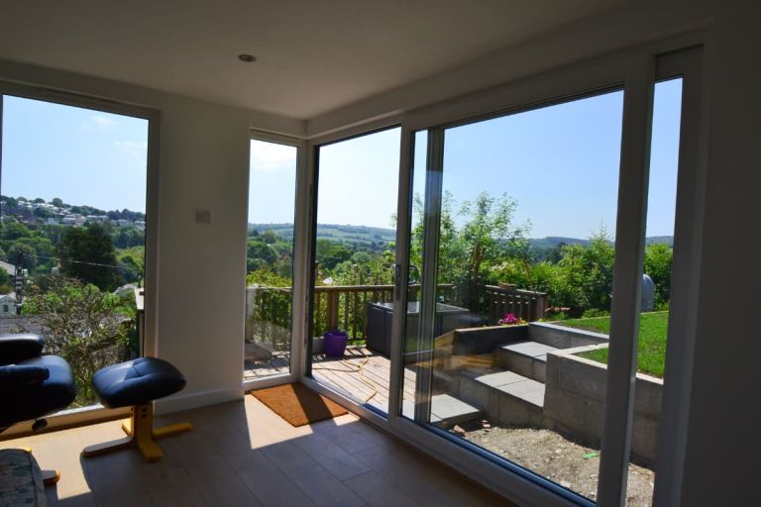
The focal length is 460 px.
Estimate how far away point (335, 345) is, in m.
4.84
